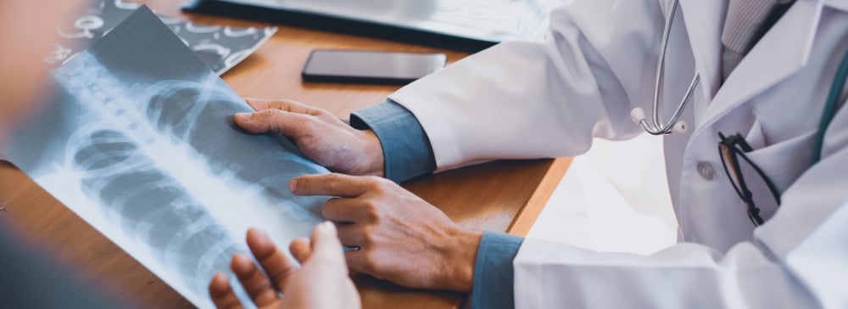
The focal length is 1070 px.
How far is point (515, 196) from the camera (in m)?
0.978
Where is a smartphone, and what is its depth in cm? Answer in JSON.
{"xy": [369, 66], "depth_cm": 115.1}
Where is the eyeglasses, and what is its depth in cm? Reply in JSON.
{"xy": [739, 171], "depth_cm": 90.4}
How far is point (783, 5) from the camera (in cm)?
92.3
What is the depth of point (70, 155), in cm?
86.3
